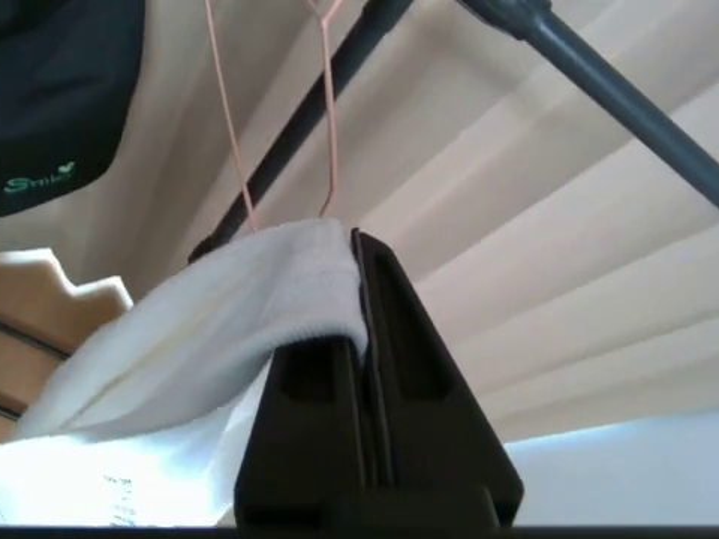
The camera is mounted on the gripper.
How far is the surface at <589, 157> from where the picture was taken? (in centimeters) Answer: about 65.1 cm
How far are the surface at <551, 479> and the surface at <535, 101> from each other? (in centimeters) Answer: about 97.5 cm
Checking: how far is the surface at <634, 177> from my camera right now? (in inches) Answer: about 26.0 in
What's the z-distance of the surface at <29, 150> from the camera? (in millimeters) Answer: about 535 mm
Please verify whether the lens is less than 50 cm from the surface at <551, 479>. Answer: nope
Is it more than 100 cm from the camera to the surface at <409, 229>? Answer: nope
